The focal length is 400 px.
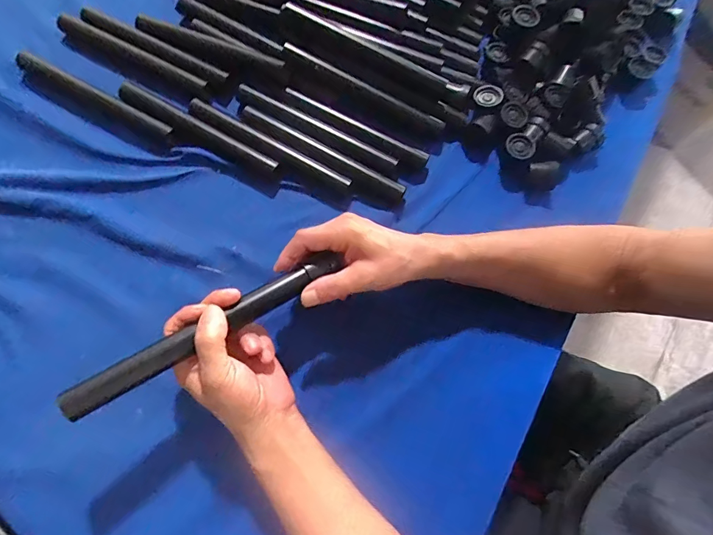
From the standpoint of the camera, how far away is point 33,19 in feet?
1.712

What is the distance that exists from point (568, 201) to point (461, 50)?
24.4cm

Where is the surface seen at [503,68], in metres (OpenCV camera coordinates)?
(0.194, -0.263, 0.532)

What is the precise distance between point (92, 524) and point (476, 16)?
72.2 cm

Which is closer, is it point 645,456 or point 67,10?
point 645,456

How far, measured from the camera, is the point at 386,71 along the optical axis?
497mm

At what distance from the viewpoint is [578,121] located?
507 millimetres

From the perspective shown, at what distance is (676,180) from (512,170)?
1.135 metres

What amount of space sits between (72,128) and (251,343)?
36.1cm

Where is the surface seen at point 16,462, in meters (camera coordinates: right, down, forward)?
(-0.305, 0.175, 0.361)

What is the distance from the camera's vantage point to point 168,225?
44.8 cm

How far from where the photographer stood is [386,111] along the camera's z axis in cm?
50.4

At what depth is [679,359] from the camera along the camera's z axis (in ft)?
3.796

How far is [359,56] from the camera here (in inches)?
19.64

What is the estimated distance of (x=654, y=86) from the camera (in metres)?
0.564

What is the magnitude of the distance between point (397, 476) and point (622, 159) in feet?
1.599

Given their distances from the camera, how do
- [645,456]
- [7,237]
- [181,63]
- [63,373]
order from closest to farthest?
[645,456] < [63,373] < [7,237] < [181,63]

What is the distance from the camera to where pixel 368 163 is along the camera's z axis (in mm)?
483

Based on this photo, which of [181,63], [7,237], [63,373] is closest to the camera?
[63,373]

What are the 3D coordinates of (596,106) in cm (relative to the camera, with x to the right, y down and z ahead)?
(29.9, -20.1, 50.1)

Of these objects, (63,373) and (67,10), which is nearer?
(63,373)

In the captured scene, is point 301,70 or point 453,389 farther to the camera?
point 301,70

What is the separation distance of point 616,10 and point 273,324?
2.052 feet
